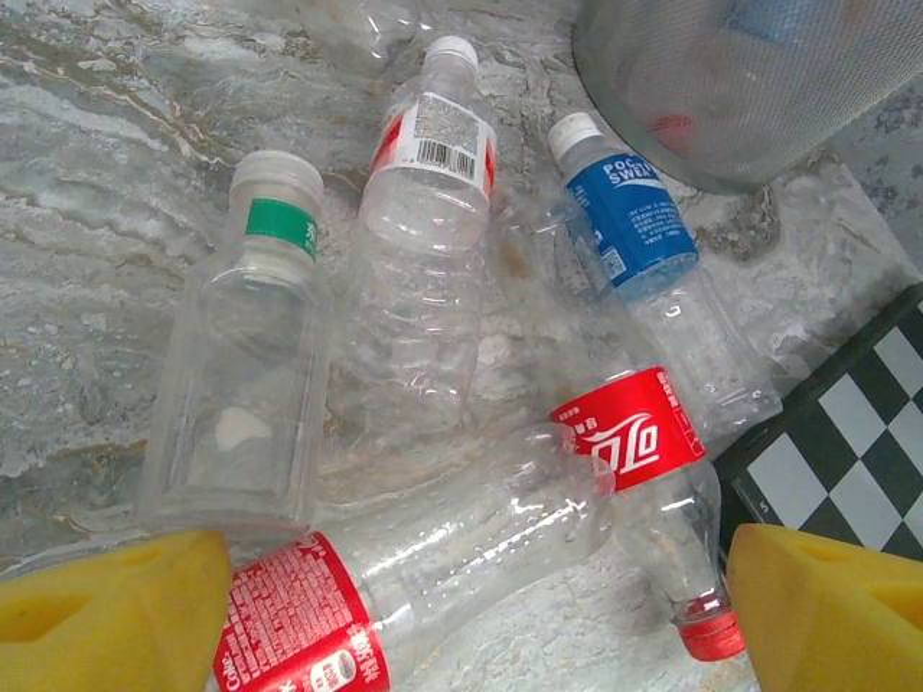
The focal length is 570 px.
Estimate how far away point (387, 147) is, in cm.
26.6
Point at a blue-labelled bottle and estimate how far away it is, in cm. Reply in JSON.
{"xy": [635, 238], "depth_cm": 30.2}
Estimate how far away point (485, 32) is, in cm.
40.9
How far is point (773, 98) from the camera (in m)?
0.348
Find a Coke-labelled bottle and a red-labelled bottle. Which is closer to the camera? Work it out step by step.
Coke-labelled bottle: pixel (434, 554), depth ≈ 20.3 cm
Red-labelled bottle: pixel (649, 462), depth ≈ 24.6 cm
Depths: 20.3 < 24.6
Closer to the camera: Coke-labelled bottle
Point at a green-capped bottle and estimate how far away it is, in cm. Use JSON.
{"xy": [238, 391], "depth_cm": 19.9}
